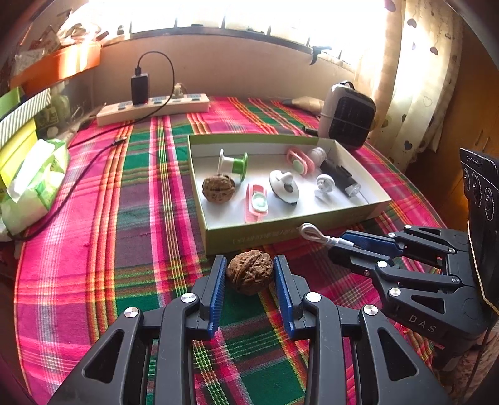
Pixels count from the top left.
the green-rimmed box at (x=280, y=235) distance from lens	16 centimetres
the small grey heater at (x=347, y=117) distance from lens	31 centimetres
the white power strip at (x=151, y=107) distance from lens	31 centimetres
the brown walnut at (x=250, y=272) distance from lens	10 centimetres
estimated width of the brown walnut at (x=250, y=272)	3 centimetres
